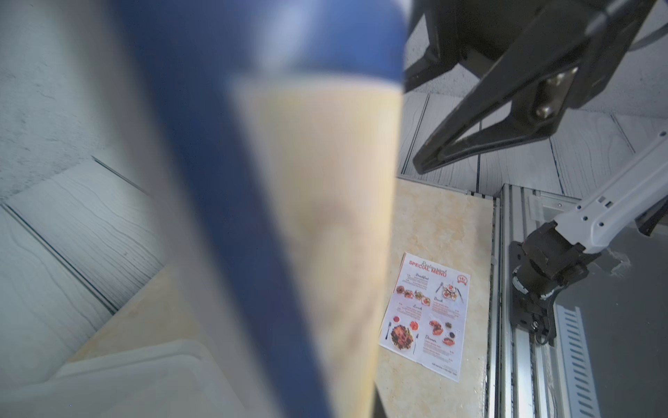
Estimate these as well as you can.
(1) Compute the depth of the small SPECIAL MENU at [428, 314] in camera coordinates. Reply in plain English.
Solution: Roughly 447 millimetres.
(2) Checking: how far is the spot at pixel [552, 173] from my camera right now? Reply in plain English.
Solution: It's about 606 millimetres away.
(3) I want the one farther from the camera, the spot at pixel [109, 139] or the spot at pixel [467, 22]. Reply in plain English.
Solution: Looks like the spot at pixel [109, 139].
